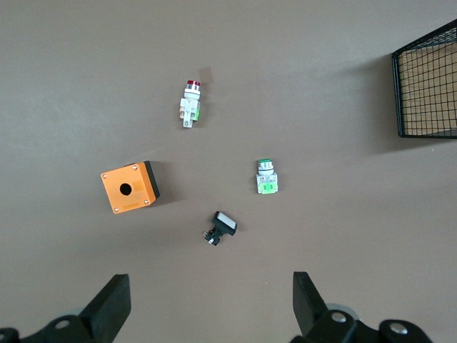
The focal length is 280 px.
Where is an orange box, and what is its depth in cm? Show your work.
Location: (131, 186)
Edge pixels: (107, 194), (154, 180)
Size in the image = √((154 - 107)² + (194 - 180)²) = 49 px
Real size ≈ 8.7 cm
Depth = focal length · real size / size in the image = 280 · 8.7 / 49 = 49.7 cm
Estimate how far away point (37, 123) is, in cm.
53.8
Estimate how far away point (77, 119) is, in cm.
53.5
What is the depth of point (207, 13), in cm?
49.9
